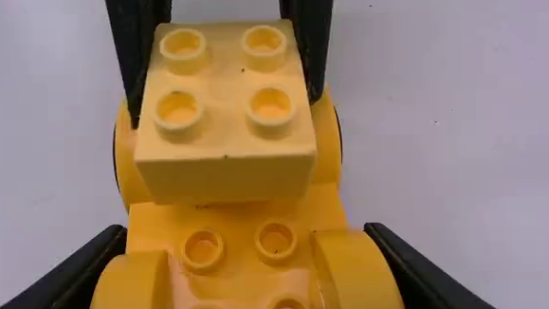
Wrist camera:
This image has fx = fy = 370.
### What translation, sideways and vertical only, points the jaws at the yellow block at pixel 225,134? Use centimetres.
left: 0.5 and up: 3.7

